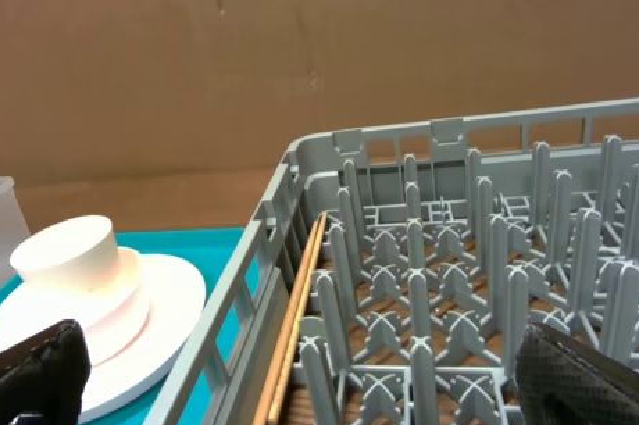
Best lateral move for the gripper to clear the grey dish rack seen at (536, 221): left.
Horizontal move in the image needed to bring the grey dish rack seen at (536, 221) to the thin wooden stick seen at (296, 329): left.
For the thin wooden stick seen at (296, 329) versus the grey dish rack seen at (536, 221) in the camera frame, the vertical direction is down.
